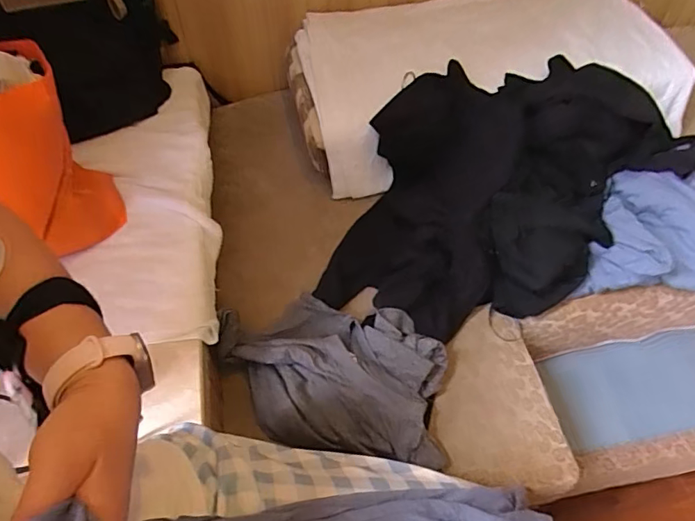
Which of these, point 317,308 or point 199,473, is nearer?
point 199,473

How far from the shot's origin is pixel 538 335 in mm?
749

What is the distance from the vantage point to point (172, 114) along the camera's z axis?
88.7cm

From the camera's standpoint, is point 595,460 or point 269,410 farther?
point 595,460

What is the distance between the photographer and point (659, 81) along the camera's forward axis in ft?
3.02

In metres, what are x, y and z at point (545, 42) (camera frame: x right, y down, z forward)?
(0.376, -0.415, 0.947)

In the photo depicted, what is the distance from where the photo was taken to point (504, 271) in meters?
0.70

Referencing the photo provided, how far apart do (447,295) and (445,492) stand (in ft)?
0.98

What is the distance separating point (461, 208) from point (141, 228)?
0.48 m

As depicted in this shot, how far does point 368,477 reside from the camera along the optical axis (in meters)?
0.47

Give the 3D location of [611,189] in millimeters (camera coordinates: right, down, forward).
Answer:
(404, -109, 766)

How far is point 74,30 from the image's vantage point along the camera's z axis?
32.03 inches

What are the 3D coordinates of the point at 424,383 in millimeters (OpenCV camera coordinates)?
(97, 155, 622)

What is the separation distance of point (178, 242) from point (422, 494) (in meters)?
0.47

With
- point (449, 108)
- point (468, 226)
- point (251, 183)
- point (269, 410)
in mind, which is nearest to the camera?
point (269, 410)

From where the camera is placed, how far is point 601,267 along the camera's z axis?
2.336 ft

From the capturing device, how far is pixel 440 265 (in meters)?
0.71

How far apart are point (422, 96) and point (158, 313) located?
0.55 m

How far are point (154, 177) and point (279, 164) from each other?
0.25 m

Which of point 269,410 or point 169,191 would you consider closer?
point 269,410

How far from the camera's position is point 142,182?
780 millimetres

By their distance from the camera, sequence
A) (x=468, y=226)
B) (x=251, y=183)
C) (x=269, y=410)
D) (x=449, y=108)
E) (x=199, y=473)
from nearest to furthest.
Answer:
(x=199, y=473) < (x=269, y=410) < (x=468, y=226) < (x=449, y=108) < (x=251, y=183)

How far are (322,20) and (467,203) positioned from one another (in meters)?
0.55
